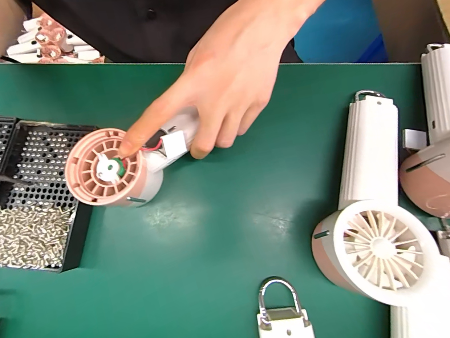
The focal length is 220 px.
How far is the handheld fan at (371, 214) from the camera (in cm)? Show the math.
Opposite edges: (392, 98), (337, 285)
True size ~ 16.4 cm
Apparent size = sqrt((392 - 337)**2 + (285 - 98)**2) = 195 px
Depth = focal length * true size / apparent size = 220 * 16.4 / 195 = 18.5 cm
